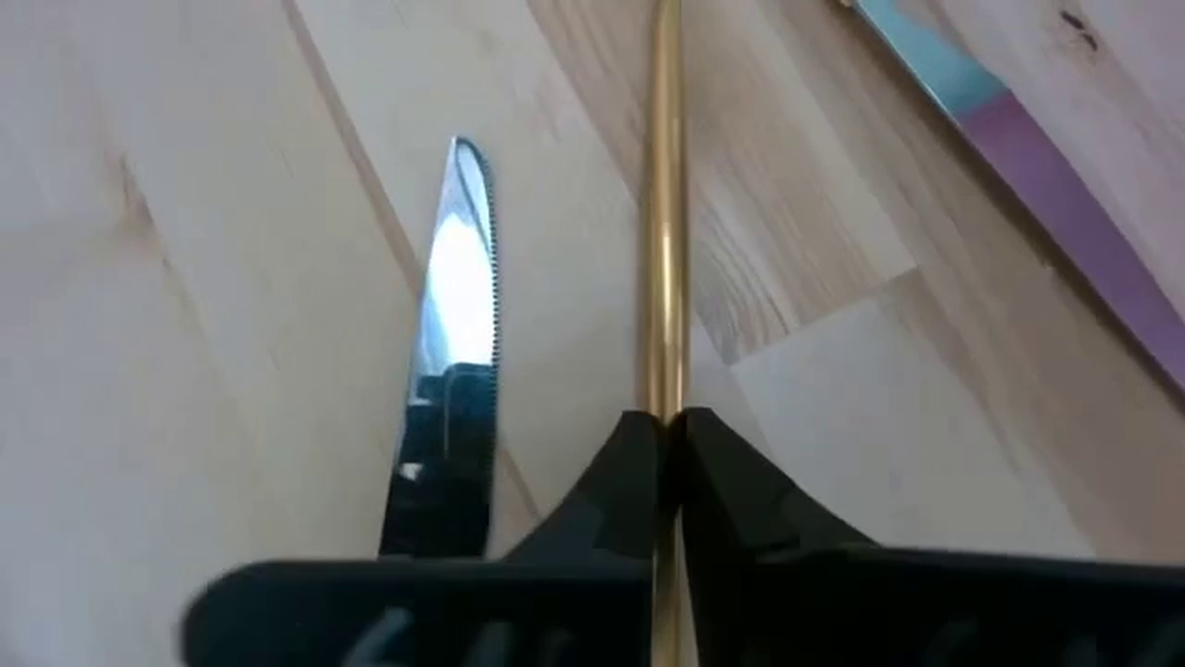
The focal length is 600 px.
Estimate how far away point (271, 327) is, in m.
0.09
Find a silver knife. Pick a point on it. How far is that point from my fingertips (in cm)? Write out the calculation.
Where the fingertips would meet: at (658, 438), depth ~ 10.9 cm
Silver knife: at (441, 475), depth ~ 9.2 cm
Forward = object depth - fingertip depth = 9.2 - 10.9 = -1.7 cm
Right of the fingertips ~ -3.5 cm
Down from the fingertips ~ 0.3 cm
Total distance = sqrt(forward**2 + right**2 + down**2) = sqrt((-1.7)**2 + (-3.5)**2 + 0.3**2) = 3.9 cm
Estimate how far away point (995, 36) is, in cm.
10.4
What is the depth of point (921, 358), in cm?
9.8
